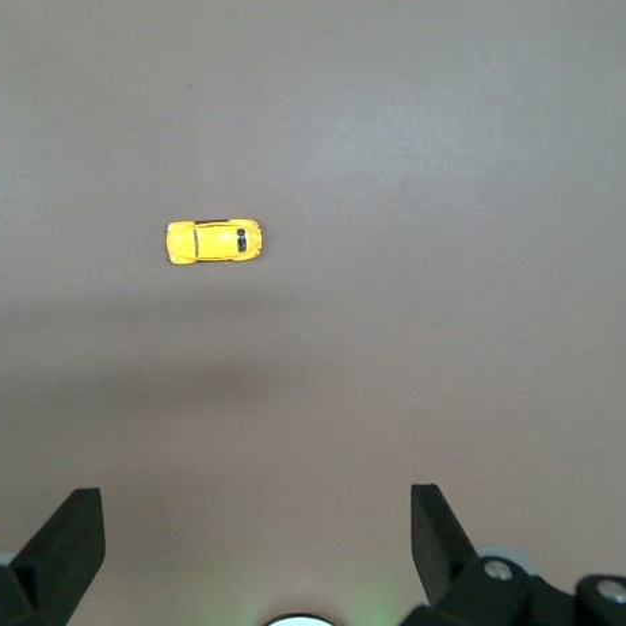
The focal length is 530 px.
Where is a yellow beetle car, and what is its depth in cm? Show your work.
Location: (210, 240)
Edges: (166, 243), (261, 238)
Span in pixels = sqrt((261 - 166)**2 + (243 - 238)**2) = 95 px
True span ~ 10.2 cm
Distance = focal length * true span / span in pixels = 530 * 10.2 / 95 = 56.9 cm
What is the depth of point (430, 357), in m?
0.618
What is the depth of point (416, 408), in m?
0.630
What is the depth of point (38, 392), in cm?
63.6
